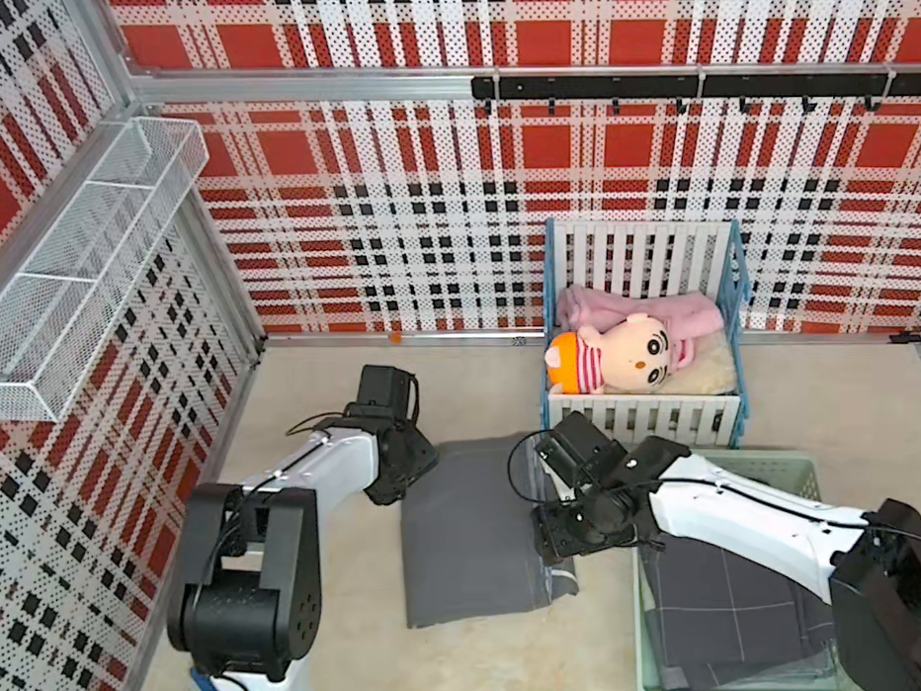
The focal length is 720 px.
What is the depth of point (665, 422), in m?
1.057
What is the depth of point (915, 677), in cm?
50.5
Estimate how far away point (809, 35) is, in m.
0.894
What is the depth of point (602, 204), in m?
1.097
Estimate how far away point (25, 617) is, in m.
0.756
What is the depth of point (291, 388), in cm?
117.1
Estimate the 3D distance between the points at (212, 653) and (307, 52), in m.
0.726
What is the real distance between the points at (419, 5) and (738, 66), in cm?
40.2
